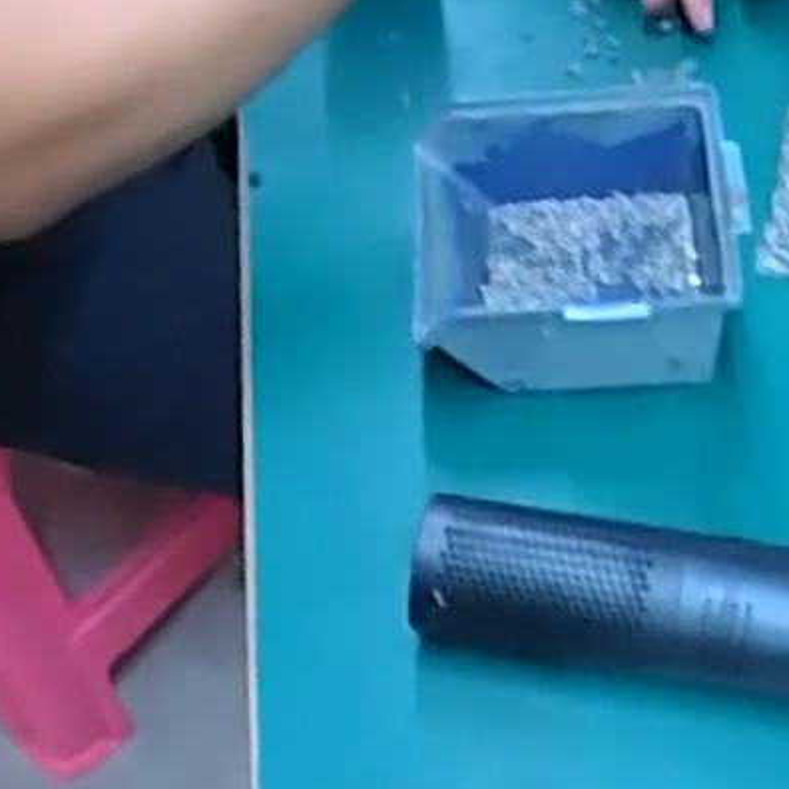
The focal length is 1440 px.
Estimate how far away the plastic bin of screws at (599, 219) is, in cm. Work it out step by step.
Endpoints: (415, 232), (743, 232)
True span ≈ 14.2 cm
Span in pixels = 743 - 415 = 328 px
Depth = focal length × true span / span in pixels = 1440 × 14.2 / 328 = 62.3 cm
